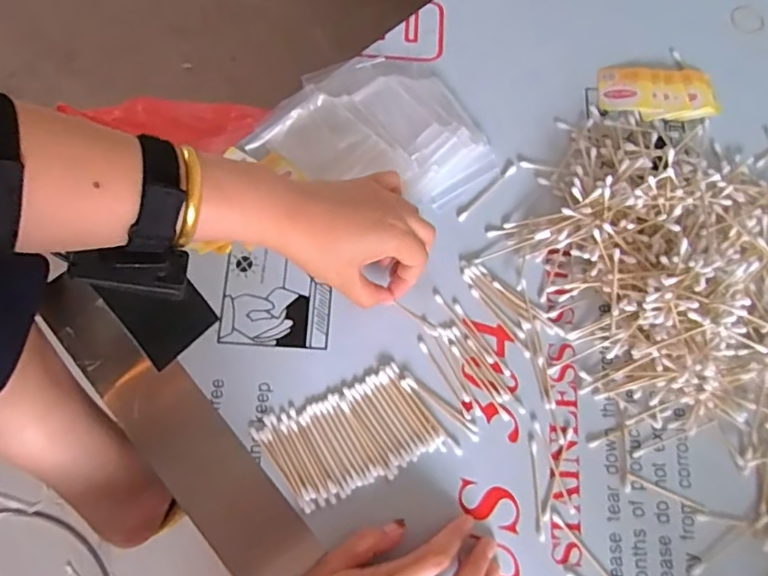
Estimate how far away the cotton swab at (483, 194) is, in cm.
50.4
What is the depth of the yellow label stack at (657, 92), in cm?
53.8
